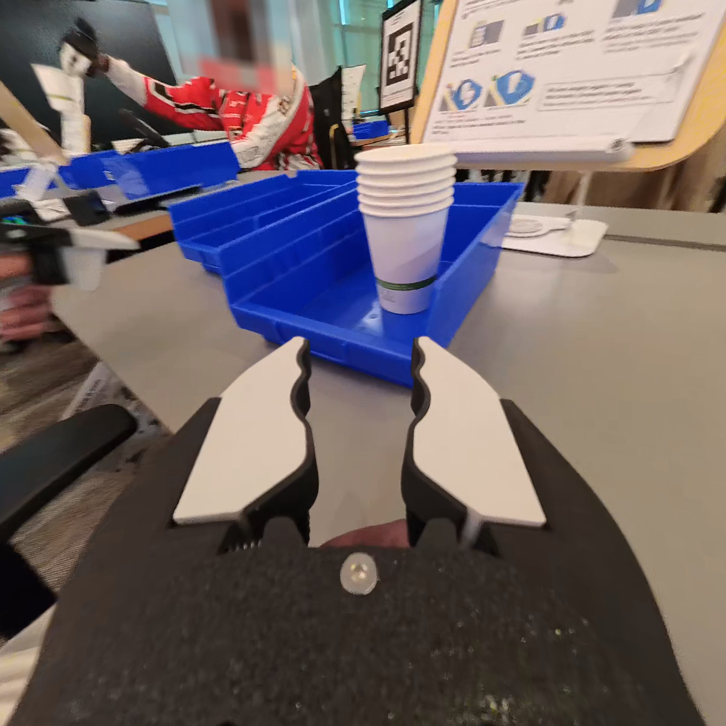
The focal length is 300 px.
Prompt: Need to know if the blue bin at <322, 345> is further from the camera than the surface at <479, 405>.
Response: Yes.

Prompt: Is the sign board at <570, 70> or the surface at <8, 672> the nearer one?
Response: The surface at <8, 672>.

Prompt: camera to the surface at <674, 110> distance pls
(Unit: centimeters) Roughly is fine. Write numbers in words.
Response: Thirty-one centimetres.

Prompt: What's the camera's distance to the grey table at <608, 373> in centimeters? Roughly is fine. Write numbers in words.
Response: Twenty-five centimetres.

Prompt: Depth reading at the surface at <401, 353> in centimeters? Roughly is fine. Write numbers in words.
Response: Twenty-two centimetres.

